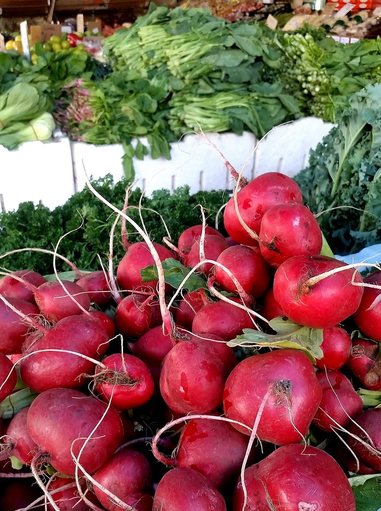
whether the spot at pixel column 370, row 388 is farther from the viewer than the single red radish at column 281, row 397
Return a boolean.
true
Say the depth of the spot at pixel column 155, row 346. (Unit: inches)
roughly 13.4 inches
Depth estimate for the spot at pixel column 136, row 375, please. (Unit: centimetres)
roughly 29.9 centimetres
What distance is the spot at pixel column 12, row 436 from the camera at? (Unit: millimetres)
roughly 297 millimetres
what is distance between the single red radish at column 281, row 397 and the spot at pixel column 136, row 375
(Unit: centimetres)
roughly 8.3 centimetres
